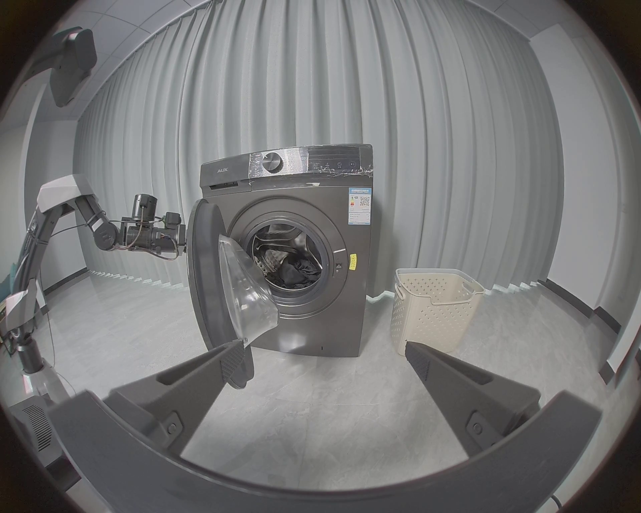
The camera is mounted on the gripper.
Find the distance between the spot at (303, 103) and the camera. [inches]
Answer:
32.0 in
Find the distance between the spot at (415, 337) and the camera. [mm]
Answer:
643 mm
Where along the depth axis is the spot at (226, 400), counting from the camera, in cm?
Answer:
49.3 cm
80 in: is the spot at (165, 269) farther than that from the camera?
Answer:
no
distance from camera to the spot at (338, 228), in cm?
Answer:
52.4 cm
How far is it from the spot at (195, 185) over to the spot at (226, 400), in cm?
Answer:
132.4 cm
